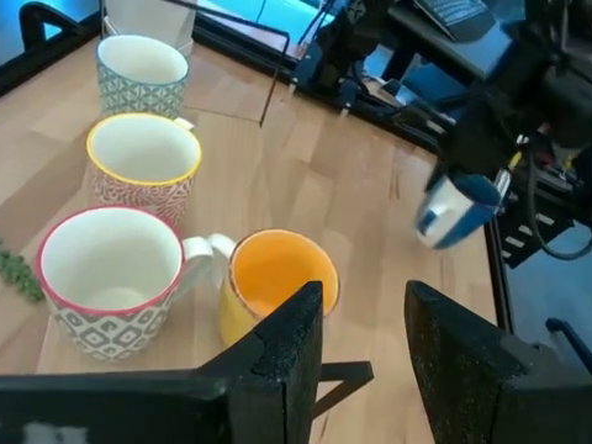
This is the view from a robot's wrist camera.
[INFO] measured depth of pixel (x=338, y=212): 59.7 cm
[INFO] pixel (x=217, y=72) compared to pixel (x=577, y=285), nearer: pixel (x=217, y=72)
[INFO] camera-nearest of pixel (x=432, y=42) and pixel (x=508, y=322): pixel (x=508, y=322)
